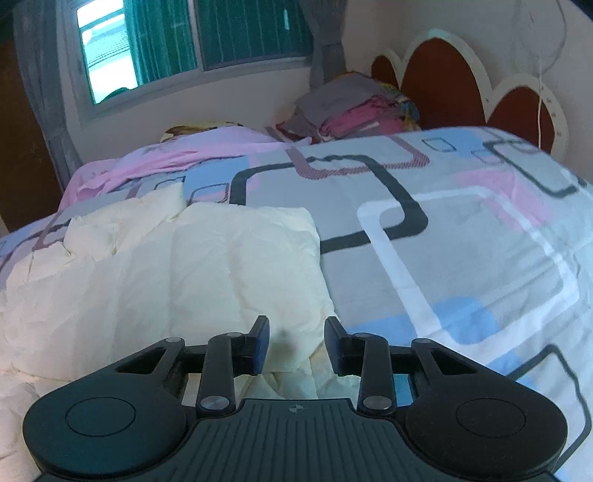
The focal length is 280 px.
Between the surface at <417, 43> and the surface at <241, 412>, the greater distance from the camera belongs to the surface at <417, 43>.
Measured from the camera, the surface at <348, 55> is 145.4 cm away.
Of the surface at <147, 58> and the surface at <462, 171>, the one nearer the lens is the surface at <462, 171>.
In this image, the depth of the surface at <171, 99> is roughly 141.6 cm.
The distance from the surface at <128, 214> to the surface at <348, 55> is 178.8 cm.
